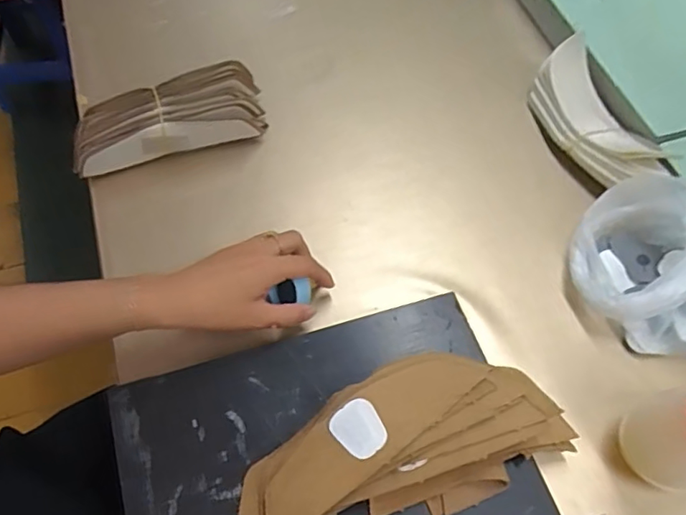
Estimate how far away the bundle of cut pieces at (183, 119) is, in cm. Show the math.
Edges: (73, 140), (259, 96)
Real size ≈ 19.8 cm
Size in the image = √((259 − 73)² + (140 − 96)²) = 191 px
Focal length ≈ 540 px
Depth = focal length × real size ÷ size in the image = 540 × 19.8 ÷ 191 = 56.0 cm
